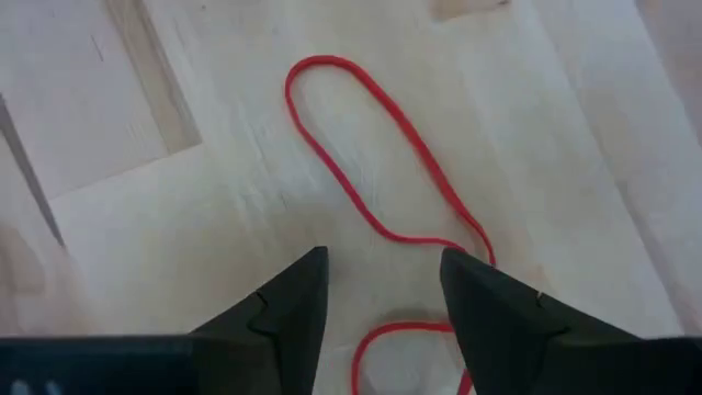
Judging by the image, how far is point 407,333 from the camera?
11.1cm

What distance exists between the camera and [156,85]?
0.105m

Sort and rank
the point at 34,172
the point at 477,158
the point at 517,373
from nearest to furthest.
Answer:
1. the point at 517,373
2. the point at 34,172
3. the point at 477,158

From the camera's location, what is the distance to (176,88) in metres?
0.106

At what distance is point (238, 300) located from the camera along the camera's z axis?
0.337ft

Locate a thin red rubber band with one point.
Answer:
(372,219)

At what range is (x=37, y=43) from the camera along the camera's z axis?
3.92 inches

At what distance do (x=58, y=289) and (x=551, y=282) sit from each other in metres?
0.150

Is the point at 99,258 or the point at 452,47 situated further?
the point at 452,47

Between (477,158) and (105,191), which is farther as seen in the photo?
(477,158)

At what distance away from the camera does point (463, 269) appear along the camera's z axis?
8.9 centimetres

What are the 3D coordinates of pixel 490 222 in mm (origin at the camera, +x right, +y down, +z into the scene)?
(46, 7, 121)

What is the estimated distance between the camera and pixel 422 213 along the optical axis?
0.381ft

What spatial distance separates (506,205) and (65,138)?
137mm

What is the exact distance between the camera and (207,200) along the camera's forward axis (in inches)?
4.09

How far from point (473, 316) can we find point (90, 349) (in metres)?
0.075

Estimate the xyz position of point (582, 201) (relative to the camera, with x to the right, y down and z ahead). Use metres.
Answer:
(0.083, 0.000, 0.129)

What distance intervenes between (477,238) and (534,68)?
6.8 cm
